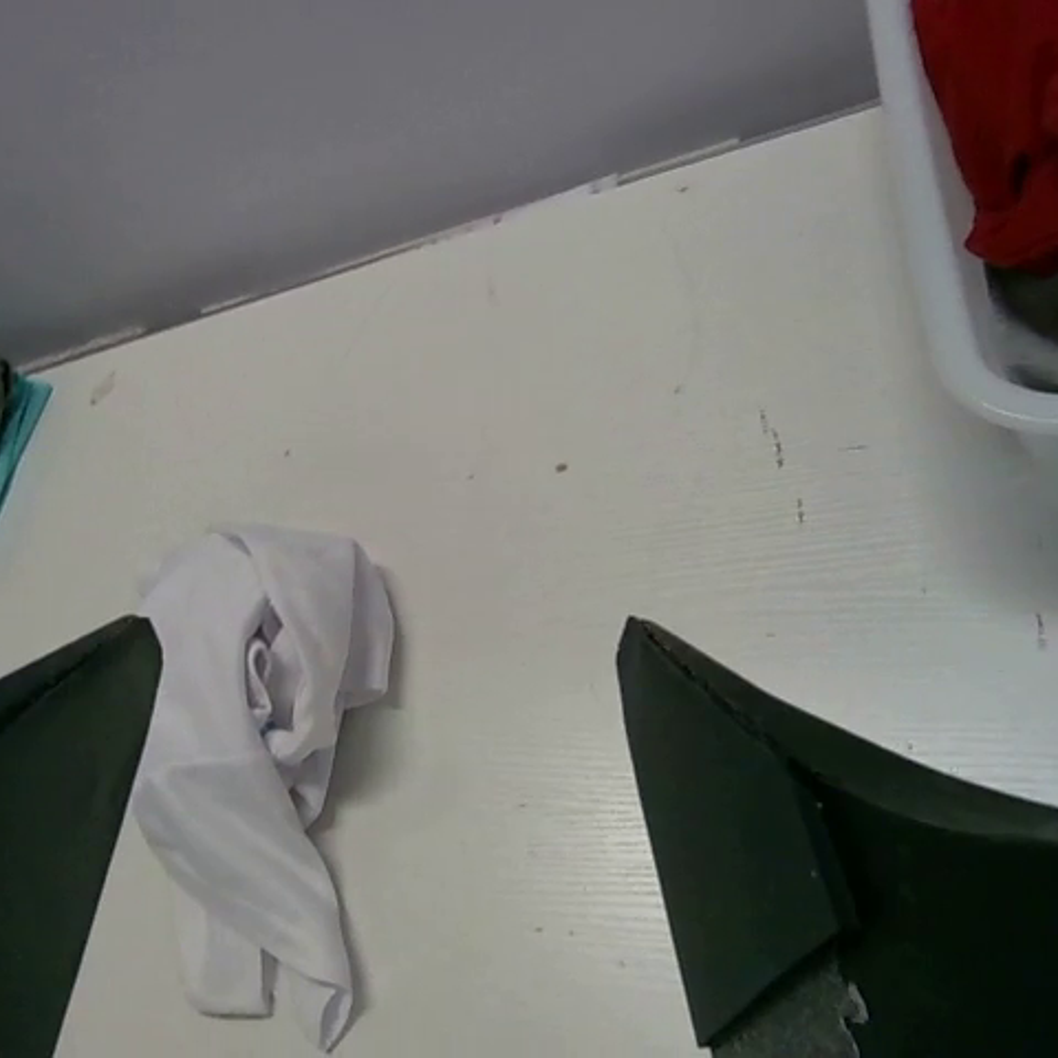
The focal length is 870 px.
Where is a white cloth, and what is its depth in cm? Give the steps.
Position in the image: (274, 618)
Edge pixels: (222, 1014), (278, 530)
Span in pixels = √((278 - 222)² + (1014 - 530)²) = 487 px
Actual span ≈ 23.7 cm
Distance from the camera = focal length · actual span / span in pixels = 870 · 23.7 / 487 = 42.3 cm
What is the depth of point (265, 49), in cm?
55.3
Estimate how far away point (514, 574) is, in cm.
44.9
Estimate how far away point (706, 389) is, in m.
0.446
